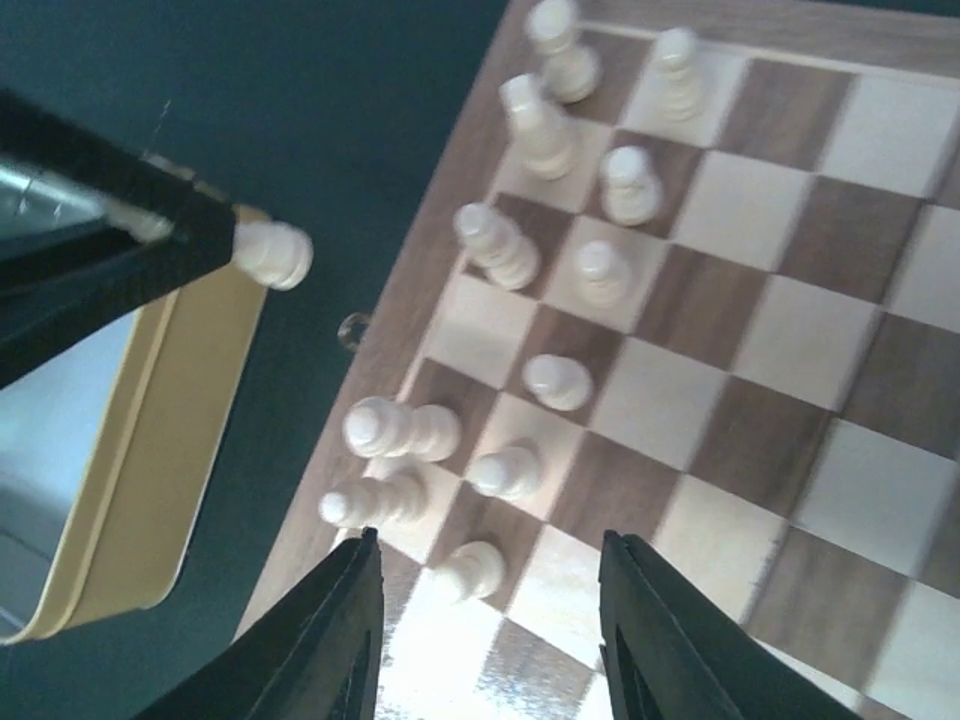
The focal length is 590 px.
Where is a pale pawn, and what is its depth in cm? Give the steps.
Pixel: (491, 239)
Endpoints: (476, 263), (517, 225)
Size in the image = sqrt((517 - 476)**2 + (263 - 225)**2) = 56 px
Actual size ~ 1.6 cm
Distance from the camera = focal length * actual size / size in the image = 590 * 1.6 / 56 = 16.9 cm
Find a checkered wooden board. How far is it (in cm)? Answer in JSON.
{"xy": [768, 428], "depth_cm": 15.7}
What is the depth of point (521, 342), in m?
0.187
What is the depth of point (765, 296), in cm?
16.3
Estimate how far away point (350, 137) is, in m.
0.254
